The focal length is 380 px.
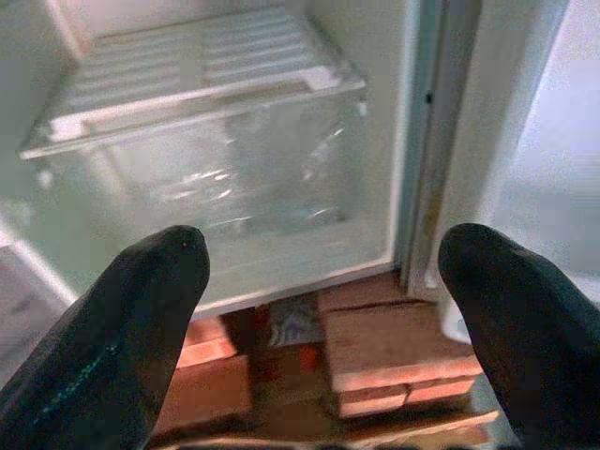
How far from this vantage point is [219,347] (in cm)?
63.3

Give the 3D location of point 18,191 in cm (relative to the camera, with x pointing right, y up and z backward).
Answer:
(-28.7, 3.5, -38.5)

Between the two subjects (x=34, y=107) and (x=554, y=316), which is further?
(x=34, y=107)

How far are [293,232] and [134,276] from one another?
0.522 metres

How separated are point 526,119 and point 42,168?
0.472 meters

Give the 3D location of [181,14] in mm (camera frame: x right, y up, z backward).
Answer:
(-180, 319, -568)

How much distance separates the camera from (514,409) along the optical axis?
0.241 feet

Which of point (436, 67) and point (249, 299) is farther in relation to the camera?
point (249, 299)

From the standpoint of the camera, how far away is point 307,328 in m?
0.743

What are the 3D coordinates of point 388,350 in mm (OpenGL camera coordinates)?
(118, -166, -509)

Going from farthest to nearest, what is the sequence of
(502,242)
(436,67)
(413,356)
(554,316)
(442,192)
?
(413,356) → (442,192) → (436,67) → (502,242) → (554,316)

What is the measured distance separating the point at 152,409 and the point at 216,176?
448 mm

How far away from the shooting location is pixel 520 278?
0.070m

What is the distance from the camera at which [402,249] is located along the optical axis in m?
0.492

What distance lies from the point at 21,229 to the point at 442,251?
0.423 m

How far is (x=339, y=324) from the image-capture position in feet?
1.771

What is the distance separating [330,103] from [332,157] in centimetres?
8.4

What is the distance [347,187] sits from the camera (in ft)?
1.820

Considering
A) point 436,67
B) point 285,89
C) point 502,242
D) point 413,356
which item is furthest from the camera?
point 413,356

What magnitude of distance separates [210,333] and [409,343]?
303mm

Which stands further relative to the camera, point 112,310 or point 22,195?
point 22,195

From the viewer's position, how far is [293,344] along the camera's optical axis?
72.4cm

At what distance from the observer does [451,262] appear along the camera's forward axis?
0.095 metres
